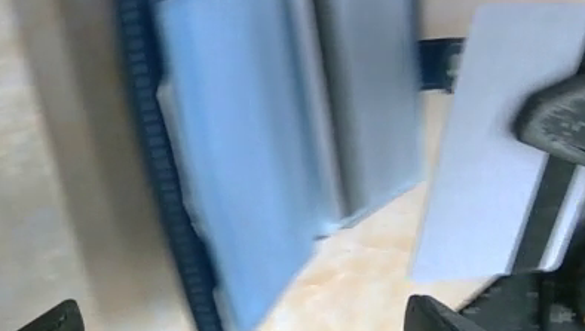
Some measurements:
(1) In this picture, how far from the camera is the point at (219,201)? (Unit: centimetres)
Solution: 17.2
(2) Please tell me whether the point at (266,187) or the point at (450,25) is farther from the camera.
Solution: point at (450,25)
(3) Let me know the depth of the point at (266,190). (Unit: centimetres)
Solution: 19.4
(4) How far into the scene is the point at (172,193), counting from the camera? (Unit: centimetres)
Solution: 16.0
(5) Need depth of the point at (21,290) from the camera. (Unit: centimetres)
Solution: 16.1
